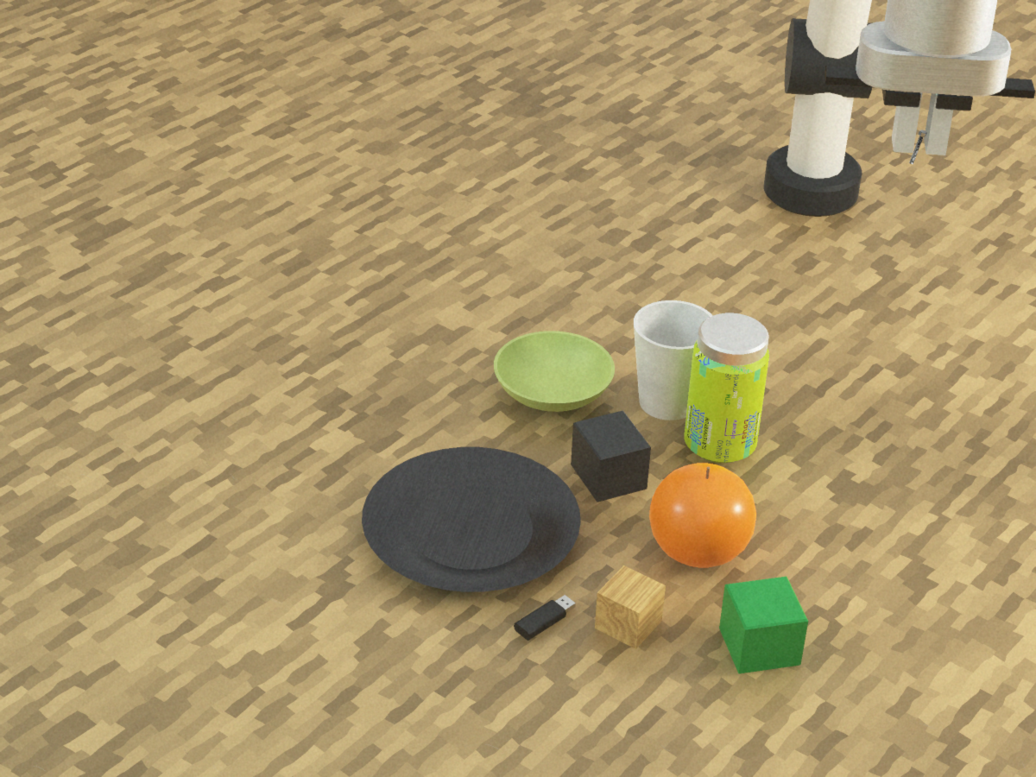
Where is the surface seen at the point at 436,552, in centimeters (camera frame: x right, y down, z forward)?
(-6.4, 12.8, 141.3)

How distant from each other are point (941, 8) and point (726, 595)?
1.486 ft

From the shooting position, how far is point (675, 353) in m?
1.506

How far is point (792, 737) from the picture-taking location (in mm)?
1277

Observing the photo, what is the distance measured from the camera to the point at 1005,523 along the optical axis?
1466 mm

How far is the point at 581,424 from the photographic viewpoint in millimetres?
1478

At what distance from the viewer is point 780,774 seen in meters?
1.250

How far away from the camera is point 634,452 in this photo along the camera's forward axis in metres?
1.455

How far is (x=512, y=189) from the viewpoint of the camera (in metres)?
1.859

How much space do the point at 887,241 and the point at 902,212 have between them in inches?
2.37

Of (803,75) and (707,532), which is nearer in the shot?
(707,532)

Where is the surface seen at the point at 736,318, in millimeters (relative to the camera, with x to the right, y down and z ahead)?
(179, -58, 1481)

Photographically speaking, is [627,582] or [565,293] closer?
[627,582]

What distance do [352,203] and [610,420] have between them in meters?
0.473

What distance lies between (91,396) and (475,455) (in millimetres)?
345

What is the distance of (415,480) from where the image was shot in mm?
1471

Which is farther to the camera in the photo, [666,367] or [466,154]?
[466,154]
